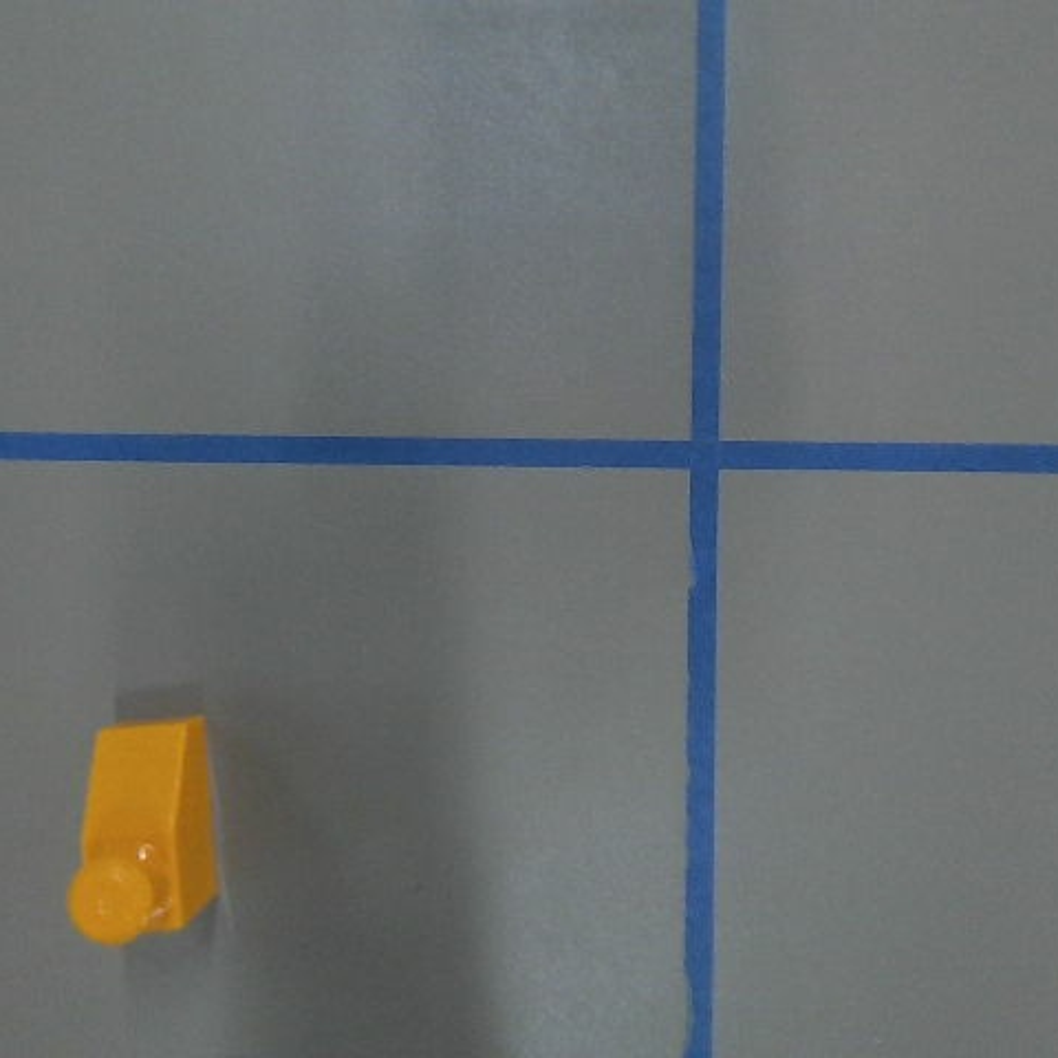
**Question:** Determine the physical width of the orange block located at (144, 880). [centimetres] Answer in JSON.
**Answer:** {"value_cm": 4.3}

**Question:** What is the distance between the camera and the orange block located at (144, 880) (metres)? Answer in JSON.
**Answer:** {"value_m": 0.308}

